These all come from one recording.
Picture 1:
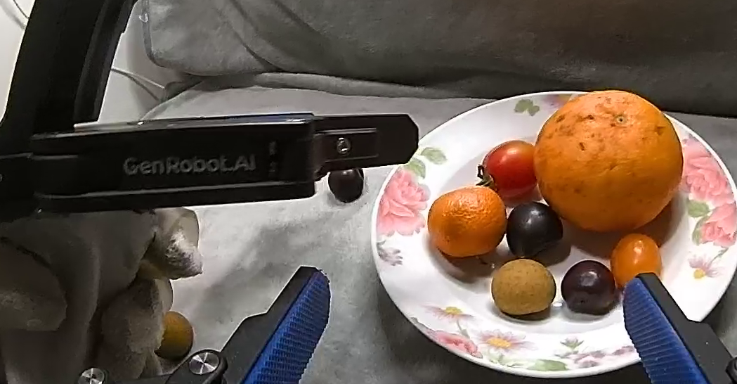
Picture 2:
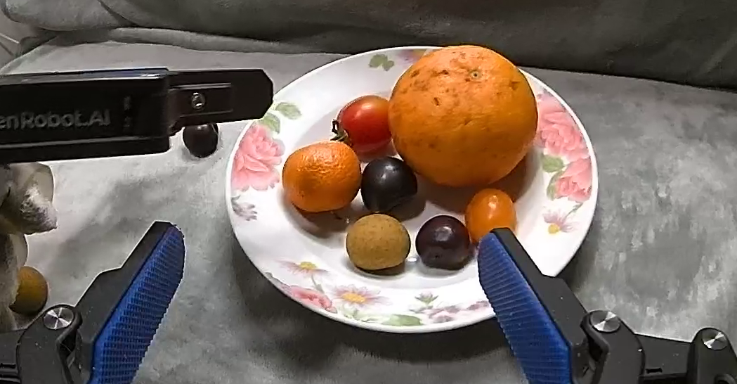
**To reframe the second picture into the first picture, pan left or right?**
left

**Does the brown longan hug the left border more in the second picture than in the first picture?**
yes

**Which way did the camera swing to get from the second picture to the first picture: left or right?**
left

